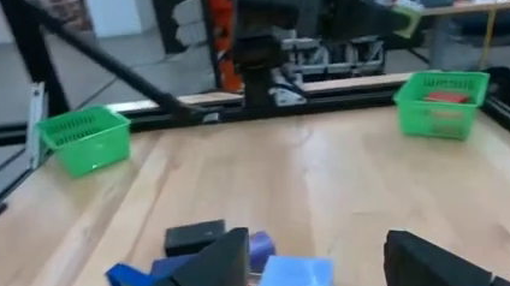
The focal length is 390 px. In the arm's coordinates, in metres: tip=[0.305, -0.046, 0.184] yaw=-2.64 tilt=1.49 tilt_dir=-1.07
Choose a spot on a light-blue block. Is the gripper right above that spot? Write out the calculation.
Light-blue block: at (297, 276)
Going straight down, the gripper lands: below the picture
Gap right in the picture ~ -0.007 m
Gap up in the picture ~ 0.157 m
Picture right, in the arm's axes = (cos(yaw), sin(yaw)) = (cos(-2.64), sin(-2.64)) = (-0.877, -0.481)
Picture up, in the arm's axes = (-sin(yaw), cos(yaw)) = (0.481, -0.877)
Move = gap right * picture right + gap up * picture up = -0.007 * (-0.877, -0.481) + 0.157 * (0.481, -0.877) = (0.082, -0.134) m
Goal = tip + move = (0.305, -0.046) + (0.082, -0.134) = (0.387, -0.180) m
Distance to move = sqrt(0.082**2 + (-0.134)**2) = 0.157 m
Lined up (within 0.02 m)? 0.157 >= 0.02, so no
